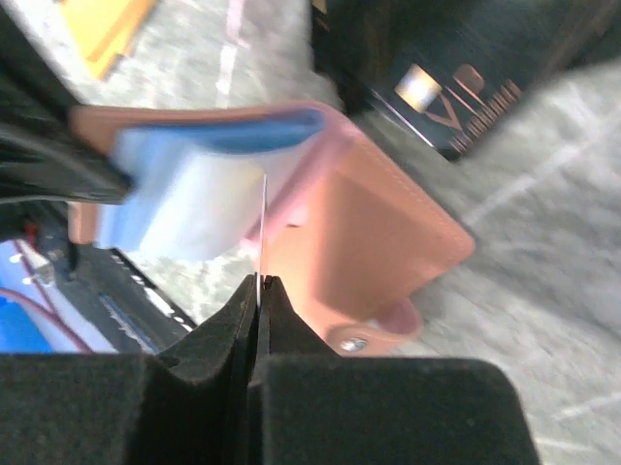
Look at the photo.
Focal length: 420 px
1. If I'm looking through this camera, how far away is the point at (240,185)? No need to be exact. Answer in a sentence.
Seen from the camera, the point at (240,185) lies at a depth of 0.15 metres.
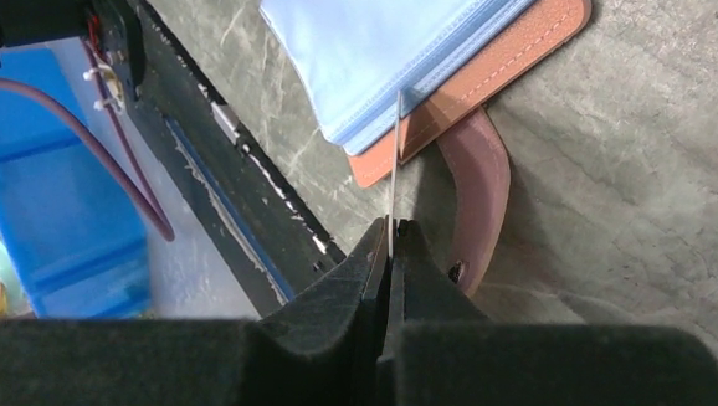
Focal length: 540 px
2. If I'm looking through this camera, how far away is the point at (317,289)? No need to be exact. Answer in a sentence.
Seen from the camera, the point at (317,289) lies at a depth of 0.10 metres.
